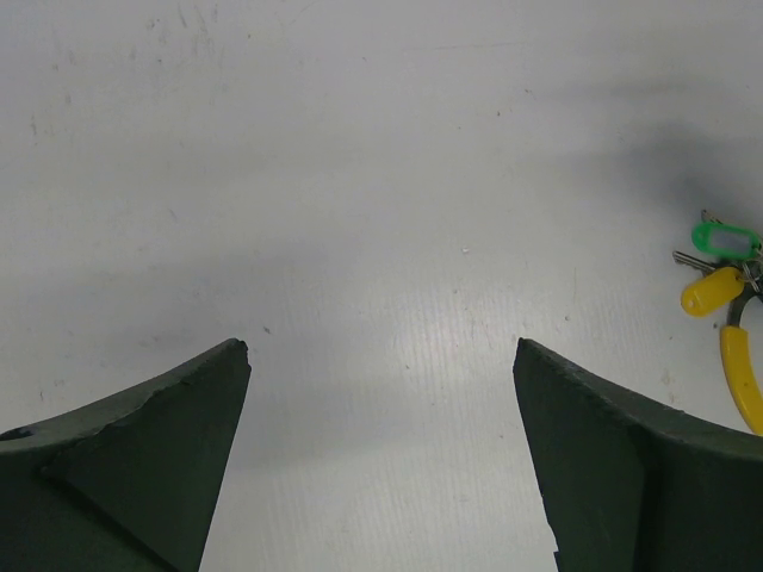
If this photo were mirrored horizontally, on which side of the green-tagged key at column 734, row 243 would the gripper appear, right or left? right
Judging by the camera image, is 'the gripper is not to the right of the green-tagged key at column 734, row 243' true or false? true
Is a small rightward camera yaw a good way to centre the yellow-tagged key at column 711, row 292? yes
